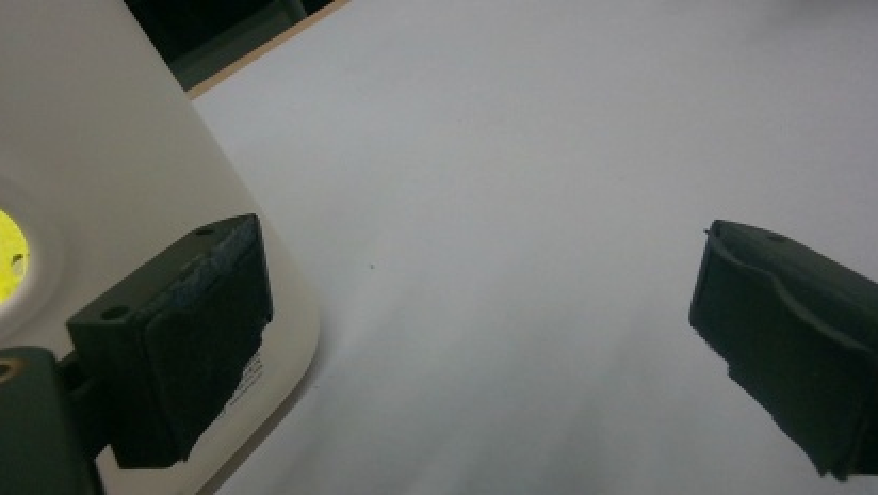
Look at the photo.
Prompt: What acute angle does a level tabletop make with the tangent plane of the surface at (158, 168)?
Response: 90°

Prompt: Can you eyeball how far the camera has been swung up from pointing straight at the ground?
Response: 47°

